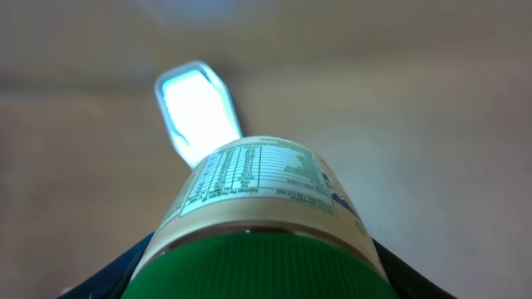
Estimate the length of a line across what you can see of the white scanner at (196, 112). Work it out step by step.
Real size ~ 10.5 cm
Edge pixels: (165, 125), (230, 99)
Size in the image = sqrt((230 - 165)**2 + (125 - 99)**2) = 70 px
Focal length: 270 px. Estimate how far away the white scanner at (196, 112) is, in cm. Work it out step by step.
Depth = focal length * real size / size in the image = 270 * 10.5 / 70 = 40.5 cm
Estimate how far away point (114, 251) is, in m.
0.434
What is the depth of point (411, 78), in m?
0.394
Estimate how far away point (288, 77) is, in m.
0.439
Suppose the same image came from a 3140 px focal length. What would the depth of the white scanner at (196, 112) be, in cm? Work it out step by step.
Depth = focal length * real size / size in the image = 3140 * 10.5 / 70 = 471.0 cm
